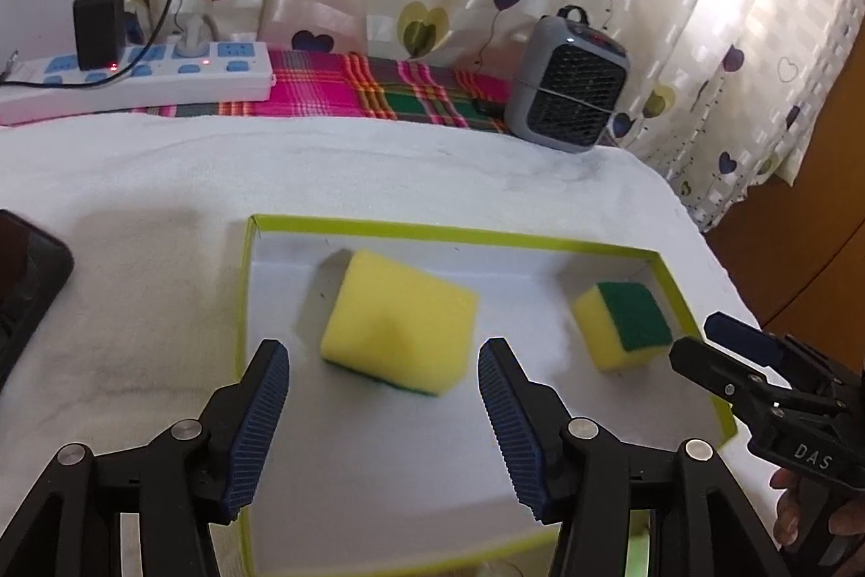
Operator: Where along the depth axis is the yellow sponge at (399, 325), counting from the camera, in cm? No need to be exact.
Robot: 17 centimetres.
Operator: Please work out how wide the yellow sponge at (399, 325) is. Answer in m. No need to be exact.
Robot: 0.06 metres.
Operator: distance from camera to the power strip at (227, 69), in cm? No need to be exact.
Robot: 30 centimetres.
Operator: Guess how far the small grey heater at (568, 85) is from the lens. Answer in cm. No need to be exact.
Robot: 35 centimetres.
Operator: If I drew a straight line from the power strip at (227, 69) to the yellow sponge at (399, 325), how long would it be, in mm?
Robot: 259 millimetres.
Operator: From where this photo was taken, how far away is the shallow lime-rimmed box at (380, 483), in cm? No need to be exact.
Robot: 15 centimetres.
